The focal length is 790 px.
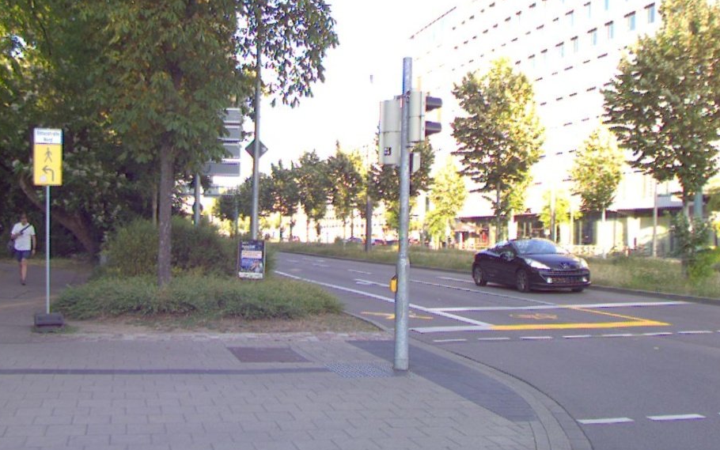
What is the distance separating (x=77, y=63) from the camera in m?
21.5

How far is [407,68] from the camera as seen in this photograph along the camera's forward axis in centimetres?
905

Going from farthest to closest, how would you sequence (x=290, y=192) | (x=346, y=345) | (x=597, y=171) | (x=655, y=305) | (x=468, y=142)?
(x=290, y=192) > (x=597, y=171) > (x=468, y=142) > (x=655, y=305) > (x=346, y=345)

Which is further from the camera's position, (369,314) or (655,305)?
(655,305)

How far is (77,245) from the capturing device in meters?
36.7

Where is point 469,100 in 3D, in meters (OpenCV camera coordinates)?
(3.91, -4.44, 29.90)

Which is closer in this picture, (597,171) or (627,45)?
(627,45)

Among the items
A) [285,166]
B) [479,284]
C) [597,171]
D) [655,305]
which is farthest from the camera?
[285,166]

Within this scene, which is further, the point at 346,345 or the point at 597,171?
the point at 597,171

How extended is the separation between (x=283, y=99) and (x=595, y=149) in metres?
30.9

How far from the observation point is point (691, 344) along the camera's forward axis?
11.2m

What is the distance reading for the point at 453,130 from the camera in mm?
30247

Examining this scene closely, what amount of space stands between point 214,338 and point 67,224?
68.6 ft

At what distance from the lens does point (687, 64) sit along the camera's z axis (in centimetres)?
1966

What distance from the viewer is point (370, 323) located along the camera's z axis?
1289cm

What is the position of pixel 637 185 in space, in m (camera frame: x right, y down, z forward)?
(24.38, -3.40, 74.72)

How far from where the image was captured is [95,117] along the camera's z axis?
14196 millimetres

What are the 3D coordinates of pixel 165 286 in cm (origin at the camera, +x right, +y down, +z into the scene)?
(-331, 102, 1308)

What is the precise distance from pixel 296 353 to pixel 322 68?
7.22 m

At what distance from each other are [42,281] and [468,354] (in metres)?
14.0

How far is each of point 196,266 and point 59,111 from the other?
9404 mm

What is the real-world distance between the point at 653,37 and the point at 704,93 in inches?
70.6

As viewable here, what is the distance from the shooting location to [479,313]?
15213 mm
